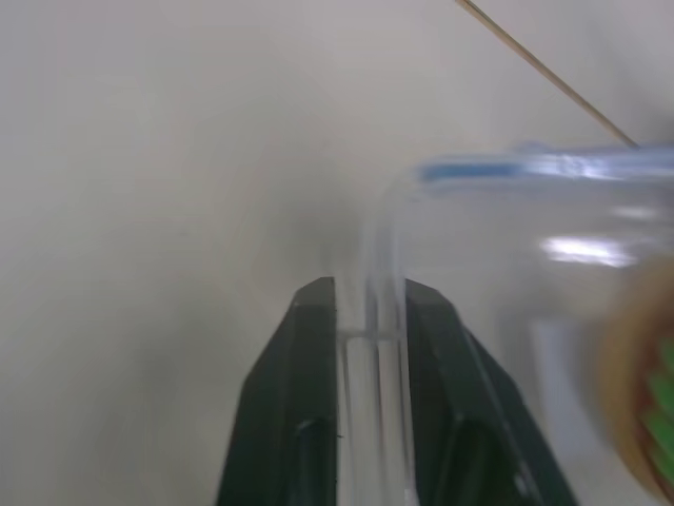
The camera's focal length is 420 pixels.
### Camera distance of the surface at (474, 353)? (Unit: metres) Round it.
0.07

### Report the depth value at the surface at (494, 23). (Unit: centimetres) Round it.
20

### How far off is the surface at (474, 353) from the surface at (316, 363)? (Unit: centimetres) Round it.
3

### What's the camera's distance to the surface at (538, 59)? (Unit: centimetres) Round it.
20

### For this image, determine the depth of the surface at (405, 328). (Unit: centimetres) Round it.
9

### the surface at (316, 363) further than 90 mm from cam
No

